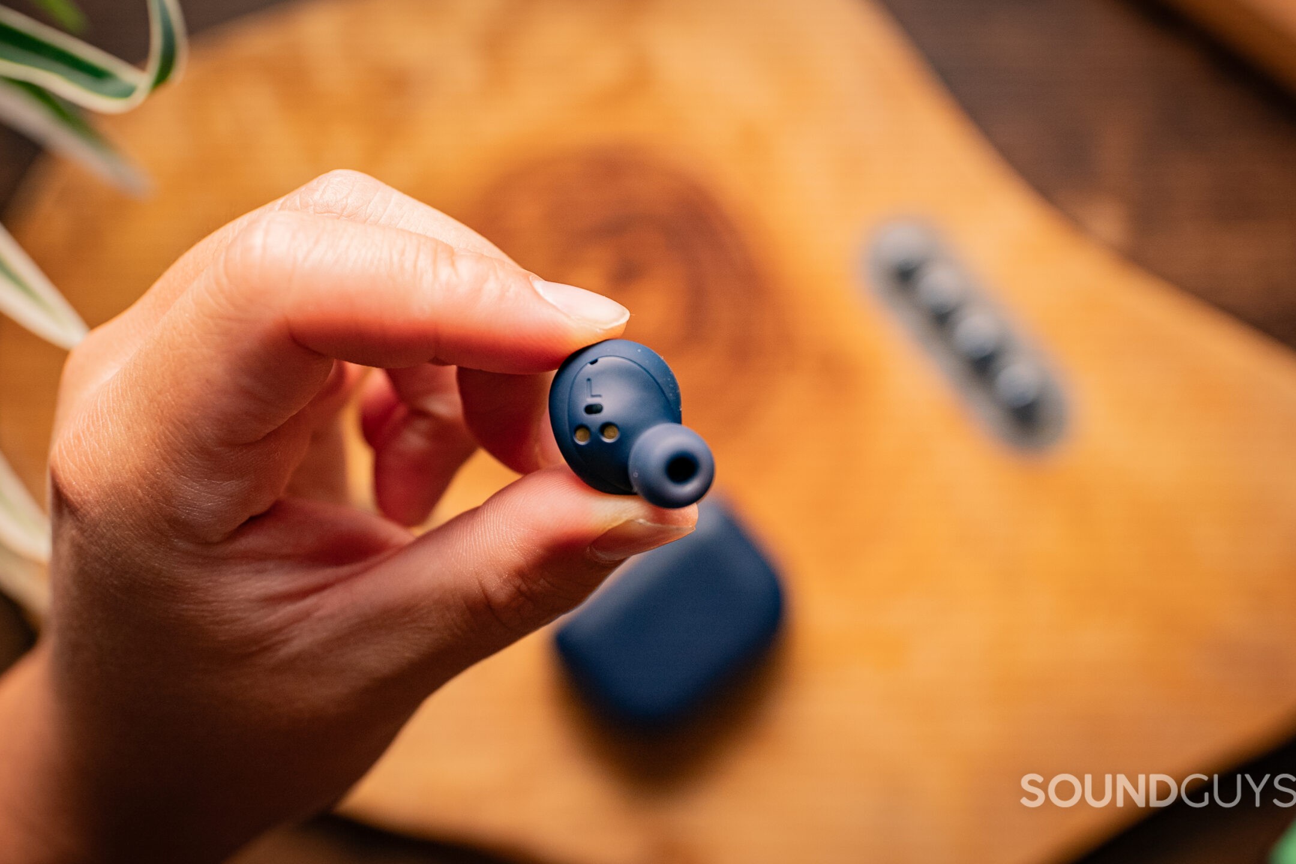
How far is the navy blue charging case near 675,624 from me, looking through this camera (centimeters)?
24.5 cm
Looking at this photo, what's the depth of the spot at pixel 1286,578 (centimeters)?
25.7 cm
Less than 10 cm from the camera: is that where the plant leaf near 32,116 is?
no
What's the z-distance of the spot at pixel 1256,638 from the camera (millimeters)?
254 mm
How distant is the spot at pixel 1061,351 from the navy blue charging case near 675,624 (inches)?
4.4 in
